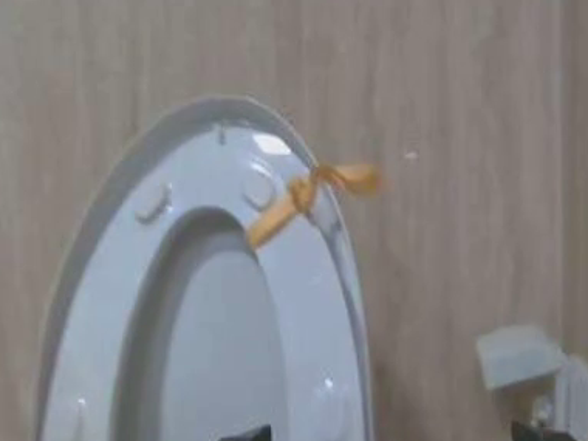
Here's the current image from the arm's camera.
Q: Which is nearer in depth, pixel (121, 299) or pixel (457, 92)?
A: pixel (121, 299)
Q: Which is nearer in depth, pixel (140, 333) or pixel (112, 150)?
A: pixel (140, 333)
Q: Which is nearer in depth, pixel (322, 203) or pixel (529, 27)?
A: pixel (322, 203)
